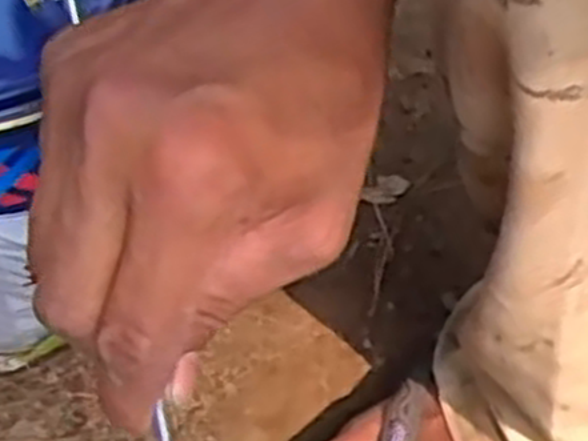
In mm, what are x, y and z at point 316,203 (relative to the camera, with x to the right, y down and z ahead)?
(6, -5, 282)

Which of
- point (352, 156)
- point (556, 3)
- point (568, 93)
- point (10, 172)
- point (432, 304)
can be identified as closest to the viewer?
point (556, 3)

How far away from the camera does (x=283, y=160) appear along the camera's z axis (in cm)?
26.4

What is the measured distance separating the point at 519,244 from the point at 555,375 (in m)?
0.081

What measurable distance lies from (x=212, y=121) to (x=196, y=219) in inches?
0.94

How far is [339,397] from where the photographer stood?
1.778 feet

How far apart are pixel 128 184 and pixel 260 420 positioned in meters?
0.294

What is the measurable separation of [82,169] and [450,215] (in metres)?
0.379

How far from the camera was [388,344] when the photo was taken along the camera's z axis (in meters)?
0.554

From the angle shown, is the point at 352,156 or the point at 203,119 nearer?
the point at 203,119

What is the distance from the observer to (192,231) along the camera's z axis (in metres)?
0.253

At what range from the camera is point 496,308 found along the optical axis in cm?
33.7

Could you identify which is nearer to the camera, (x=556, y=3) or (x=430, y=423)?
(x=556, y=3)

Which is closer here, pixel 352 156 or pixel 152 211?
pixel 152 211

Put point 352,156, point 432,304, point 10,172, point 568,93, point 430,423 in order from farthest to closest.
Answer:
point 432,304 > point 430,423 > point 10,172 > point 352,156 > point 568,93

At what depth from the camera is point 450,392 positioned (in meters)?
0.492

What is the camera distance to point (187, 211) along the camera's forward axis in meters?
0.251

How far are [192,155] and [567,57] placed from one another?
0.290 ft

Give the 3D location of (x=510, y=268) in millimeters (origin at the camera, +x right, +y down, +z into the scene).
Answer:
(64, 14, 312)

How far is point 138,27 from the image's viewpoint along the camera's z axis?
0.280 meters

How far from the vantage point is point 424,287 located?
577 mm

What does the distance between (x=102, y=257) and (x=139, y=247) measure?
0.013 m

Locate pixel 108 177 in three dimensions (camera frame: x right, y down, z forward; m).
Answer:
(-0.046, -0.010, 0.256)
